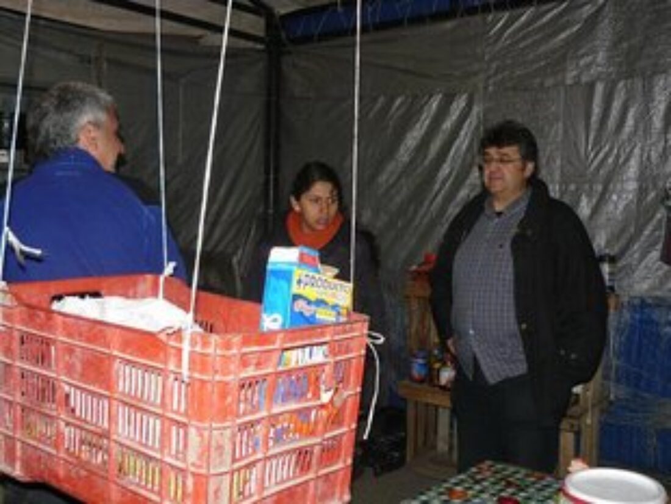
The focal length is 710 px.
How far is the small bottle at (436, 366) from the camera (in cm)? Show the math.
Edges: (436, 347), (436, 385)
True size ≈ 18.9 cm
Apparent size = 385 - 347 = 38 px
Distance = focal length · true size / apparent size = 710 · 18.9 / 38 = 353.1 cm
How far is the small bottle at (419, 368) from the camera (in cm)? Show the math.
Edges: (419, 350), (419, 382)
True size ≈ 15.9 cm
Apparent size = 382 - 350 = 32 px
Distance = focal length · true size / apparent size = 710 · 15.9 / 32 = 352.8 cm
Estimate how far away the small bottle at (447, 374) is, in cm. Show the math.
Edges: (449, 360), (443, 387)
True size ≈ 13.4 cm
Apparent size = √((449 - 443)² + (387 - 360)²) = 28 px
Distance = focal length · true size / apparent size = 710 · 13.4 / 28 = 339.8 cm
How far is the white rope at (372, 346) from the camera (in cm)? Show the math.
Edges: (377, 332), (364, 441)
True size ≈ 15.3 cm
Apparent size = √((377 - 364)² + (441 - 332)²) = 110 px
Distance = focal length · true size / apparent size = 710 · 15.3 / 110 = 98.8 cm
